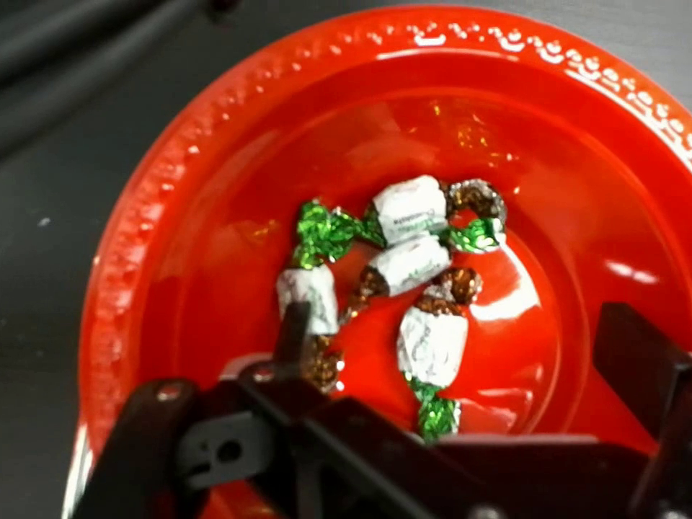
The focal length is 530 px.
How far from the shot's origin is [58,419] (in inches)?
6.60

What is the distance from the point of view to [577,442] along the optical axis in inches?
3.79

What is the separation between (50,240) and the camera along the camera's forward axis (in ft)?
0.56

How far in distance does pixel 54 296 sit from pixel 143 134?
0.196ft

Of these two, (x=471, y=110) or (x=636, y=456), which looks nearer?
(x=636, y=456)

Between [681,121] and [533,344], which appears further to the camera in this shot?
[533,344]

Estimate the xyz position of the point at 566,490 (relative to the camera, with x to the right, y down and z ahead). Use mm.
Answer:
(35, 37, 84)

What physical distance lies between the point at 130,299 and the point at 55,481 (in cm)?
9.1

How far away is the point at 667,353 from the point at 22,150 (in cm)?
19.7

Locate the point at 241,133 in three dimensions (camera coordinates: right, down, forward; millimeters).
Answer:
(-24, -29, 122)

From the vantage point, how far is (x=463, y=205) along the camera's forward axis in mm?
165

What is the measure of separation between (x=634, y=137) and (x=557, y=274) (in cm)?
5.0

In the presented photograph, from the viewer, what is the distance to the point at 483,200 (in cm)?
16.3

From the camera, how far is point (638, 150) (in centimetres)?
14.1

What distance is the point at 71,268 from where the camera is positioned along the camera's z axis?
0.17 m

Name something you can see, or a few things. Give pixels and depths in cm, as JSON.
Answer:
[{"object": "round red plastic bowl", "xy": [565, 145], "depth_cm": 15.1}]

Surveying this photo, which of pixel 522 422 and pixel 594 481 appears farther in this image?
pixel 522 422

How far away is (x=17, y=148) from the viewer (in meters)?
0.17
